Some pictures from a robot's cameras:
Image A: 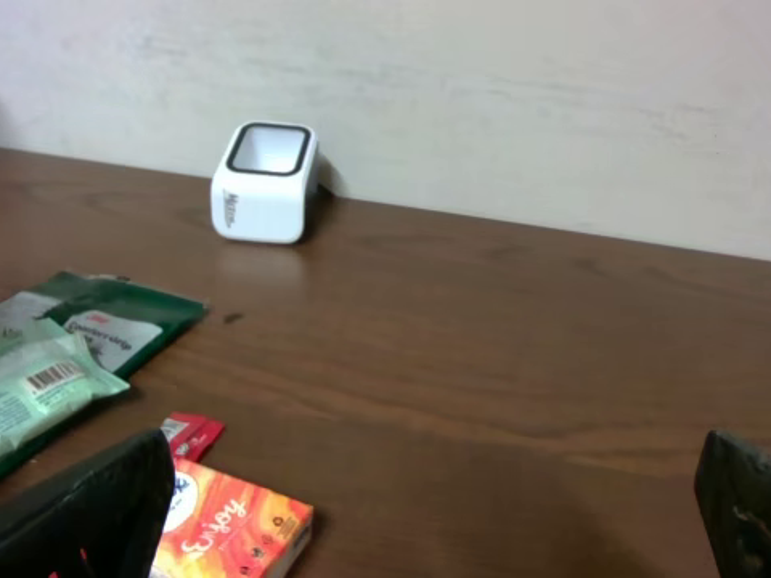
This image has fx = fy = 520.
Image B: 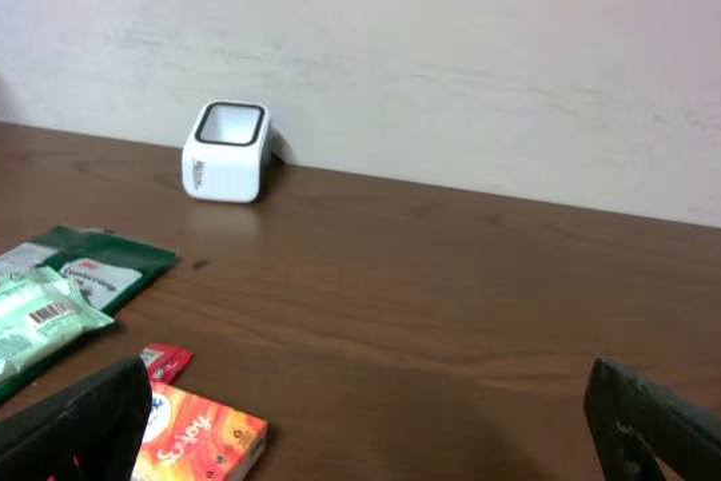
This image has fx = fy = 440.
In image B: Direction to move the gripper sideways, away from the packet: right.
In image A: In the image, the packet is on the left.
